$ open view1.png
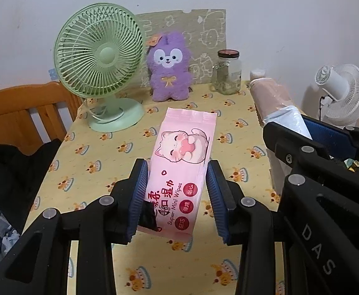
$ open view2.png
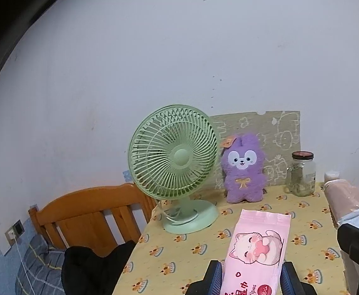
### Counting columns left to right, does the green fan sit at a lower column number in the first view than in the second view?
yes

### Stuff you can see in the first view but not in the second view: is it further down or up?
down

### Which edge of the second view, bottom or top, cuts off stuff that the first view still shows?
bottom

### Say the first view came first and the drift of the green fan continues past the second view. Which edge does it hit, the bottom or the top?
the bottom

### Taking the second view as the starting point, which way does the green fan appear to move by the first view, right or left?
left

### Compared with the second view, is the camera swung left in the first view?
no

